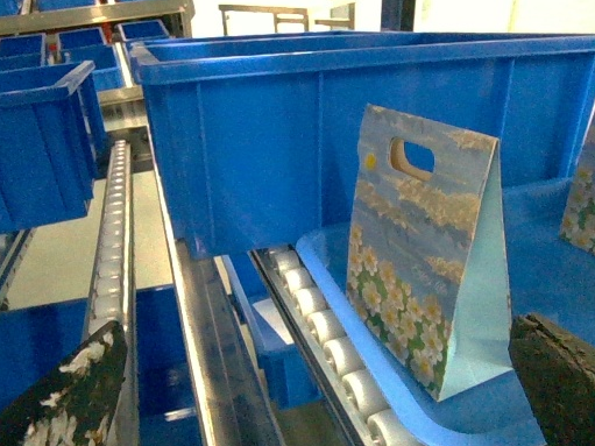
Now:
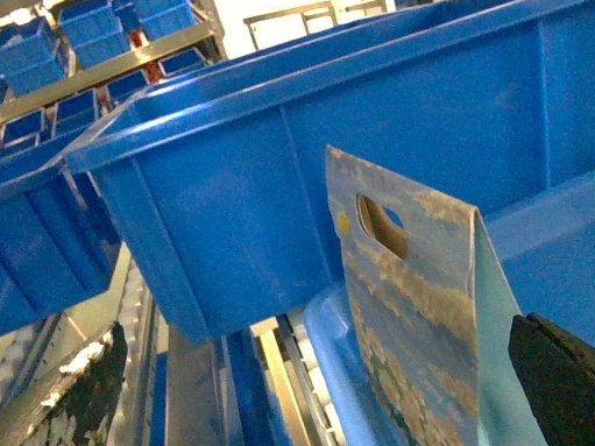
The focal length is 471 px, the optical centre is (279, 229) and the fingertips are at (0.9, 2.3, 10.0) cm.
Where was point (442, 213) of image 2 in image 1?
[471, 143]
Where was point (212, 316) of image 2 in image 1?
[220, 236]
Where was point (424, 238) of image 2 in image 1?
[450, 162]
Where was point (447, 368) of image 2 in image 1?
[443, 255]
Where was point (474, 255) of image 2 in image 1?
[489, 170]
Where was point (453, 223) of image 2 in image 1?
[479, 149]
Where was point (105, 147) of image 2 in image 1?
[178, 68]
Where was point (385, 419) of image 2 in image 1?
[362, 321]
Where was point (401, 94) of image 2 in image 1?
[405, 87]
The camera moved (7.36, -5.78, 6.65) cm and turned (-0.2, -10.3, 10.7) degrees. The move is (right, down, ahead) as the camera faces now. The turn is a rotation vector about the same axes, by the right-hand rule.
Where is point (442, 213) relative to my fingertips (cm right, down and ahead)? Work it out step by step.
Match in image 1: (471, 143)
Lens distortion: small
Corrected for the turn = (471, 143) rotated by (0.2, 10.3, -10.7) degrees = (556, 87)
Parallax in y = 87 − 213 = -126 px
Pixels from centre = 87 − 229 = -142 px
Depth = (focal length × move down − pixels from centre × move ahead) / parallax = (471 × (-5.78) − (-142) × 6.65) / (-126) = (-2722.38 − (-944.3)) / (-126) = -1778.08 / (-126) = 14.1 cm
Right of the camera = (x − centre x) × depth / focal length = (442 − 279) × 14.1 / 471 = 4.9 cm
Down from the camera = (y − centre y) × depth / focal length = (213 − 229) × 14.1 / 471 = -0.5 cm
From the fingertips = (right, down, depth) − fingertips = (4.9, -0.5, 14.1) − (0.9, 2.3, 10.0) = (4.0, -2.8, 4.1) cm
Between the fingers? no
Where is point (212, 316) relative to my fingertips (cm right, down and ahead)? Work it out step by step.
Match in image 1: (220, 236)
Lens distortion: small
Corrected for the turn = (220, 236) rotated by (0.2, 10.3, -10.7) degrees = (307, 237)
Parallax in x = 307 − 212 = 95 px
Pixels from centre = 307 − 279 = 28 px
Depth = (focal length × move right − pixels from centre × move ahead) / parallax = (471 × 7.36 − 28 × 6.65) / 95 = (3466.56 − 186.2) / 95 = 3280.36 / 95 = 34.5 cm
Right of the camera = (x − centre x) × depth / focal length = (212 − 279) × 34.5 / 471 = -4.9 cm
Down from the camera = (y − centre y) × depth / focal length = (316 − 229) × 34.5 / 471 = 6.4 cm
From the fingertips = (right, down, depth) − fingertips = (-4.9, 6.4, 34.5) − (0.9, 2.3, 10.0) = (-5.8, 4.1, 24.5) cm
Between the fingers? no
